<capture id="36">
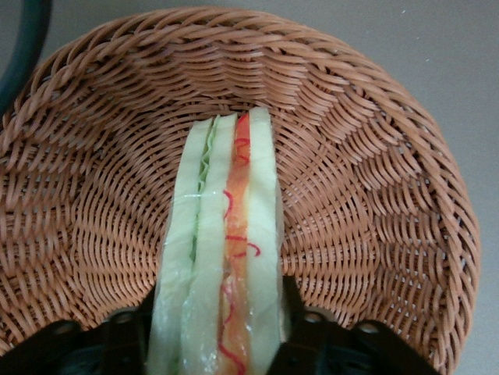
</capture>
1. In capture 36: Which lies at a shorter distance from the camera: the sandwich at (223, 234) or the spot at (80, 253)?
the sandwich at (223, 234)
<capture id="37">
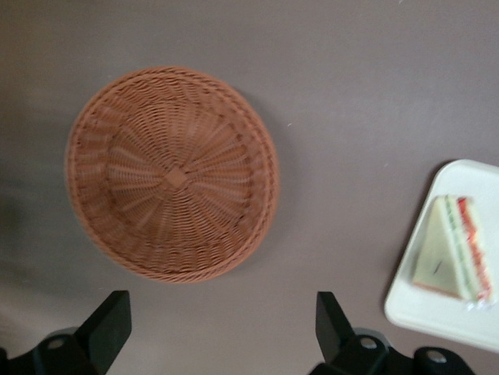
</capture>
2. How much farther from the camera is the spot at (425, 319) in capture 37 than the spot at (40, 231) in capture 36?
29.0 cm
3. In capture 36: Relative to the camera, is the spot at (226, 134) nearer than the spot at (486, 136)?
yep
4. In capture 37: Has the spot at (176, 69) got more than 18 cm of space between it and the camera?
yep
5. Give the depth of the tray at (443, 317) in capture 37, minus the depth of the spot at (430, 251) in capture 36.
31.9 cm
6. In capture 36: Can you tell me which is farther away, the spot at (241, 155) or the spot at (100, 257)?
the spot at (100, 257)
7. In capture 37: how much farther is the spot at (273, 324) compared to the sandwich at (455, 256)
11.1 cm
